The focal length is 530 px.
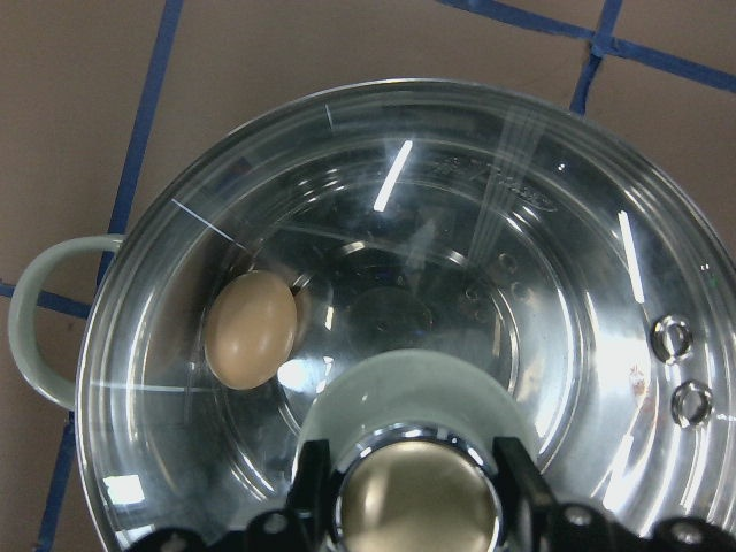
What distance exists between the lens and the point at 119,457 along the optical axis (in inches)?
7.91

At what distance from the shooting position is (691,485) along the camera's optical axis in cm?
19.9

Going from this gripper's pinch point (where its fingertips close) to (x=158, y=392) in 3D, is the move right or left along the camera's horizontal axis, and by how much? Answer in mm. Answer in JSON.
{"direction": "left", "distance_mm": 98}

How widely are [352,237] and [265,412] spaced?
102 millimetres

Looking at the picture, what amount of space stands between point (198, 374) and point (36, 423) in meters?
0.162

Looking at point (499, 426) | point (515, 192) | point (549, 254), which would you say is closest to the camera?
point (499, 426)

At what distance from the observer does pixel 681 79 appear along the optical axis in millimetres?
314

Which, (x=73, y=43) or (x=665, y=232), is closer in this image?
(x=665, y=232)

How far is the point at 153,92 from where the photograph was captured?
12.39 inches

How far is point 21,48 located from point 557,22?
1.033ft

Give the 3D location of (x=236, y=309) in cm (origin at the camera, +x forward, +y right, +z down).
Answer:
(24.7, -6.2, 1.6)

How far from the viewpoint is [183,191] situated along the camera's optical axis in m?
0.191

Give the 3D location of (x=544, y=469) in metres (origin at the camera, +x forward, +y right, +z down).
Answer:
(0.277, 0.090, 0.100)

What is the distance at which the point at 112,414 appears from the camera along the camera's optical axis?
19.9 cm

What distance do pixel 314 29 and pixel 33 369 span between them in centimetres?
23.0

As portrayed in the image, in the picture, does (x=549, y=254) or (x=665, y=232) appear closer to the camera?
(x=665, y=232)

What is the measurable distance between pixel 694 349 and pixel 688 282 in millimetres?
27

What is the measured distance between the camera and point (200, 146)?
318 millimetres

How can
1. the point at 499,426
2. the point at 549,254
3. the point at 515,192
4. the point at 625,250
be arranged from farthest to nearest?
the point at 549,254, the point at 515,192, the point at 625,250, the point at 499,426

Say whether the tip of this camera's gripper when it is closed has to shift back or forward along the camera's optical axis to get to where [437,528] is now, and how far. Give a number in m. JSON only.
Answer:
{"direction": "back", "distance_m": 0.031}

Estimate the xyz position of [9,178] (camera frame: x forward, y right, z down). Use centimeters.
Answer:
(32.0, -21.7, -5.8)

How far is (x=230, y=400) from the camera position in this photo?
269 mm

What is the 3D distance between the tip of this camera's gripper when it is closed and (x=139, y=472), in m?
0.112

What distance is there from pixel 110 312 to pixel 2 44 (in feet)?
0.742

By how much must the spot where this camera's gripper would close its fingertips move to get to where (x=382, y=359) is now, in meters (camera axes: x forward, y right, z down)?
(0.004, -0.008, -0.032)

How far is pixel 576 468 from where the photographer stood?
0.262 metres
